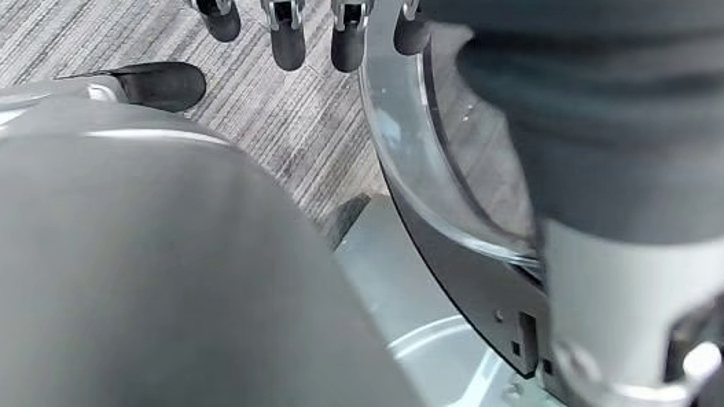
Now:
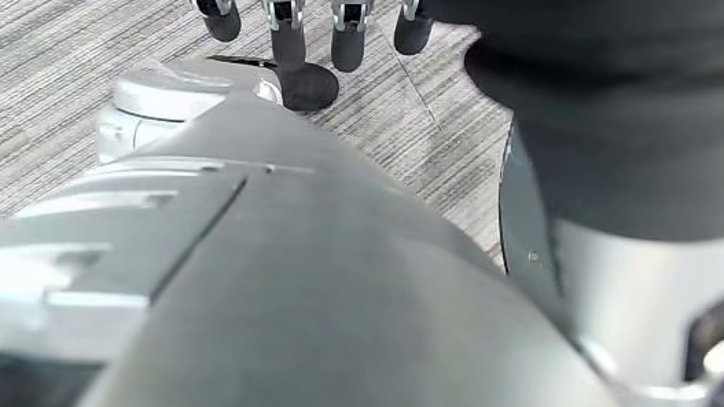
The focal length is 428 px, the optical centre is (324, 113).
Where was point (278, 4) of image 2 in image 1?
on the gripper
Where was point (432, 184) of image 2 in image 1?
[333, 134]
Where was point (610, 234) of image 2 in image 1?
on the gripper
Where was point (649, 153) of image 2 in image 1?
on the gripper
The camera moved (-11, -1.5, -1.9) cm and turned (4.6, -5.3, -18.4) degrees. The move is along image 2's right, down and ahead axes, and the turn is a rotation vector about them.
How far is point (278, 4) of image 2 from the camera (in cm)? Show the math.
Same point in image 1: it moves with the camera, so can't triangulate
Depth by eye ≈ 15.7 cm
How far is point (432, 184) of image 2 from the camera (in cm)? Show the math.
Same point in image 1: (333, 134)
Lens distortion: small
Corrected for the turn = (333, 134) rotated by (-4.6, 5.3, 18.4) degrees = (360, 176)
Shift in x = 360 - 432 = -72 px
Pixels from centre = 360 - 324 = 36 px
Depth = (focal length * move right - pixels from centre * move ahead) / shift = (428 * (-11) - 36 * (-1.9)) / (-72) = (-4708 - (-68.4)) / (-72) = -4639.6 / (-72) = 64.4 cm
